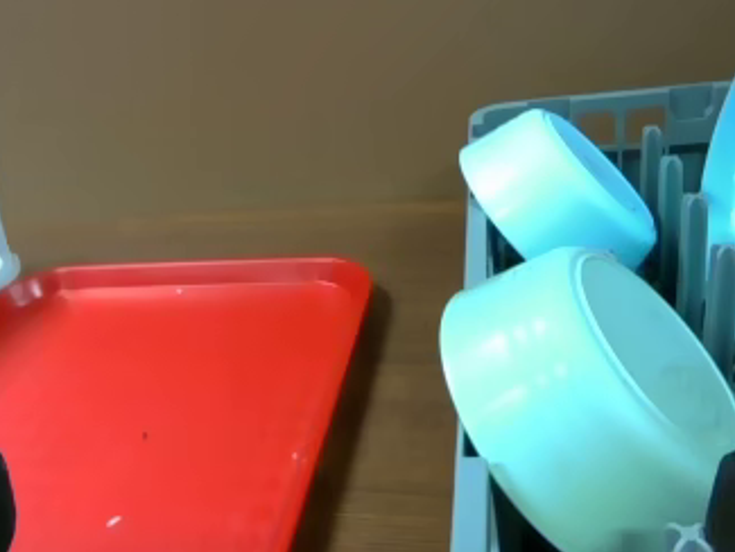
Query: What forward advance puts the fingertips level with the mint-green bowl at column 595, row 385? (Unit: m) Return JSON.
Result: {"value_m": 0.10}
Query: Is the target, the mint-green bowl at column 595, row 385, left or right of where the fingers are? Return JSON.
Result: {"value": "right"}
